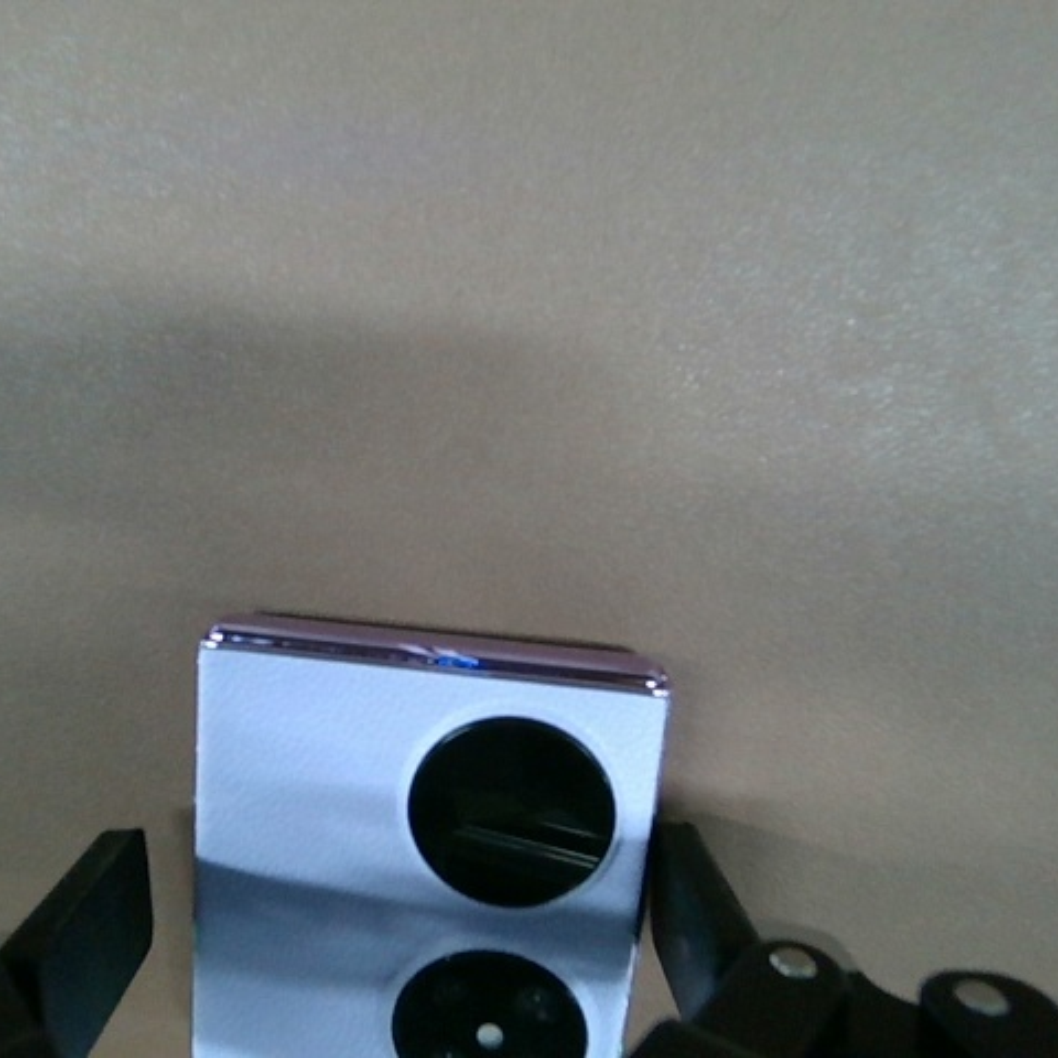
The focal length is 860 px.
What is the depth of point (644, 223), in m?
0.128
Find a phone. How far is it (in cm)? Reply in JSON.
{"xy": [424, 799], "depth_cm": 12.9}
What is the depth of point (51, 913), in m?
0.120
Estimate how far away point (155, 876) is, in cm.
15.6
